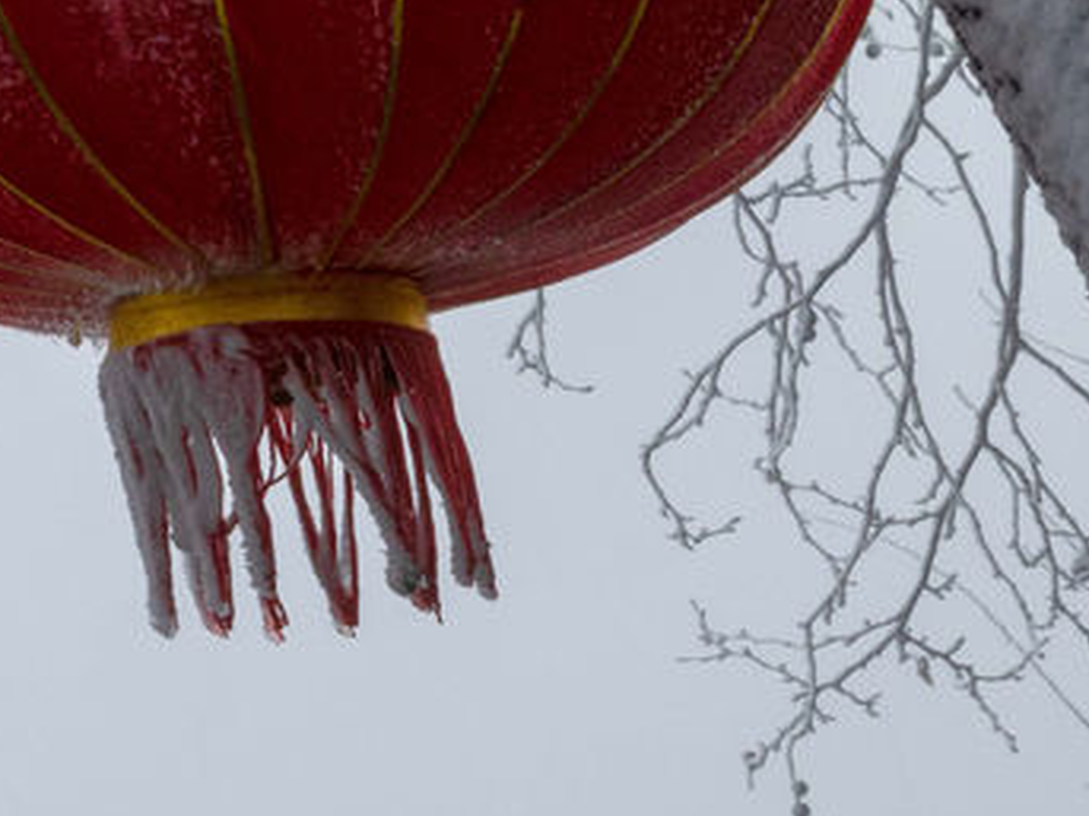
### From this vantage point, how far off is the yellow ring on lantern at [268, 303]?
That's 66.1 in.

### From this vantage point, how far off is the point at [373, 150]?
That's 62.7 in.

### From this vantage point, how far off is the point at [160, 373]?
That's 66.8 in.

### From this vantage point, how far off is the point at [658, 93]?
That's 64.5 in.

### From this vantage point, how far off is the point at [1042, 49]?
That's 57.1 in.

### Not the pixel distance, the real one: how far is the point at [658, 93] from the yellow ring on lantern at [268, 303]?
Close to 7.4 in.

